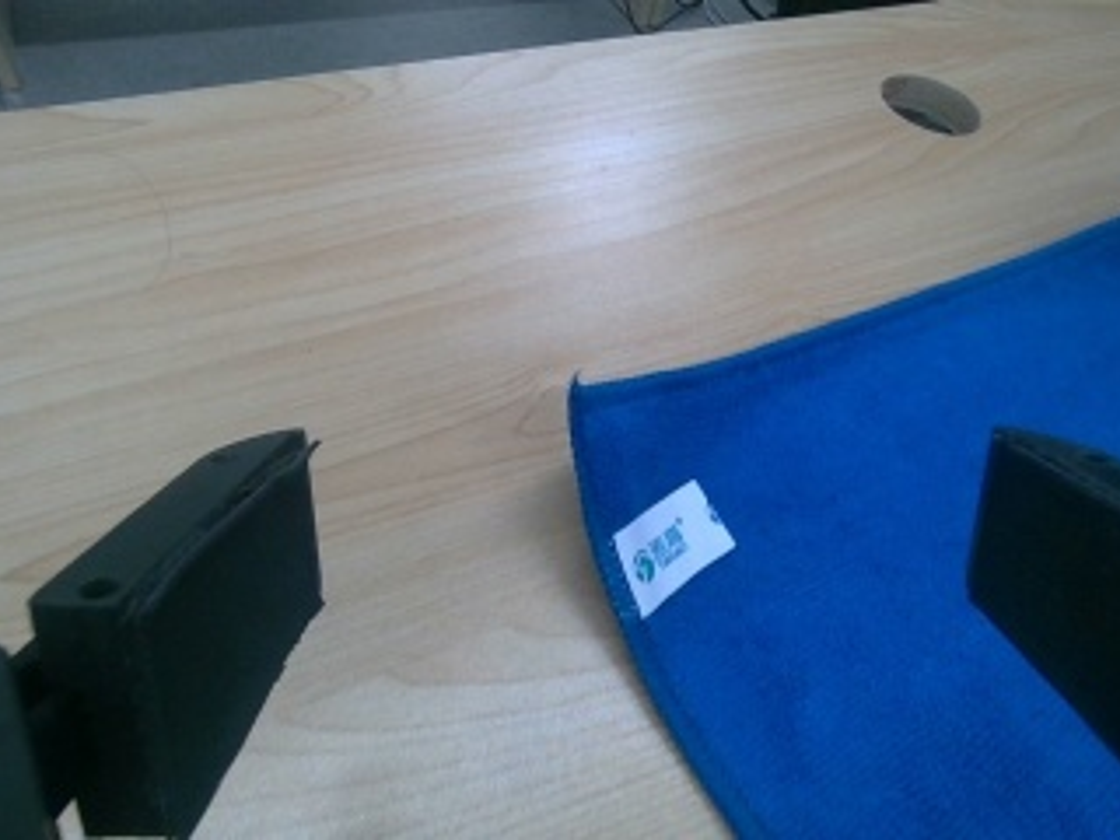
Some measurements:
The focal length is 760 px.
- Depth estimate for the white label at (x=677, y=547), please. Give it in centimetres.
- around 19.2 centimetres
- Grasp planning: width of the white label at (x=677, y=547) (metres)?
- around 0.020 metres
